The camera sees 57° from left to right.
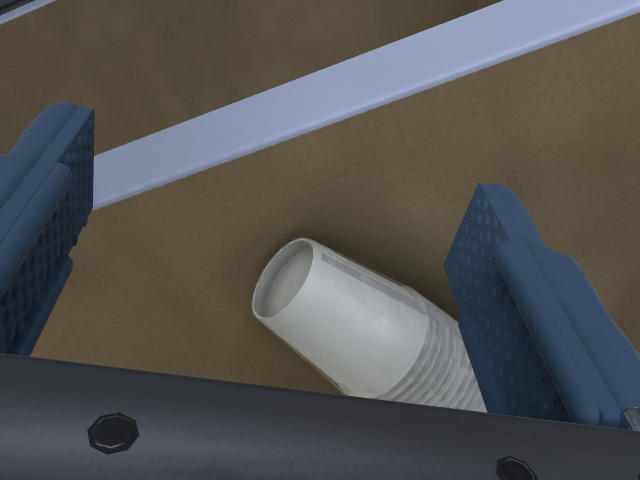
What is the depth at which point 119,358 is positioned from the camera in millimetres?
377

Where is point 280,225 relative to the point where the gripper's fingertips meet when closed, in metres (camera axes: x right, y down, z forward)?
(-0.013, 0.004, 0.168)

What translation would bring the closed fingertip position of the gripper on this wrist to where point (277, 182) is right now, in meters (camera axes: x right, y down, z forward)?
(-0.013, -0.018, 0.151)

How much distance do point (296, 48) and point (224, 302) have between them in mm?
710

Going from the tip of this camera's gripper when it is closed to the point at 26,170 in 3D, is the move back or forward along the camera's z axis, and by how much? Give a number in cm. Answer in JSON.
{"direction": "back", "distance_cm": 4.4}

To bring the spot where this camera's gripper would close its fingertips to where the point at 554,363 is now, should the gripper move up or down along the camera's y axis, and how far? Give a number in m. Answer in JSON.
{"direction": "down", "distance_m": 0.033}

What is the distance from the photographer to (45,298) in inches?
4.57

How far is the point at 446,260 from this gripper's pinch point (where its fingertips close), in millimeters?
49

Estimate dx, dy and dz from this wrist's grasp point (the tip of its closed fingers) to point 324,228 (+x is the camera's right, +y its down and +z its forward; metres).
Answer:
(0.011, 0.006, 0.171)

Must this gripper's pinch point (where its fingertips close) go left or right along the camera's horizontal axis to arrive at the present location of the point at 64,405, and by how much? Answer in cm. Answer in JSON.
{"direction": "left", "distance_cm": 1.7}

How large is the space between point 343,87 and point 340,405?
25.3 cm

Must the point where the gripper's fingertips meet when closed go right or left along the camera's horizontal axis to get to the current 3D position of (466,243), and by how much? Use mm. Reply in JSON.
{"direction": "right", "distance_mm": 46}

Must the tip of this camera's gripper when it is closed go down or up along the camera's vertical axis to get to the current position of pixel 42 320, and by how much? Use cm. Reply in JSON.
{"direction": "down", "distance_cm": 2.7}

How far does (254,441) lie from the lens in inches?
2.42

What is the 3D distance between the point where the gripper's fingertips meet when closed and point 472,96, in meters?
0.162

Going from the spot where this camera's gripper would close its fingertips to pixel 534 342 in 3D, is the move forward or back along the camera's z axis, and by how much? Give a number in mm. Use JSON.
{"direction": "back", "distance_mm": 42}

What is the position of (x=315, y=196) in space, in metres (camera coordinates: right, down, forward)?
(-0.002, -0.023, 0.311)

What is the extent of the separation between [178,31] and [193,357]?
27.86 inches

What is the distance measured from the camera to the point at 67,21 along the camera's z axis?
922 mm

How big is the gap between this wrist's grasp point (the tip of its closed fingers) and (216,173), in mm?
154
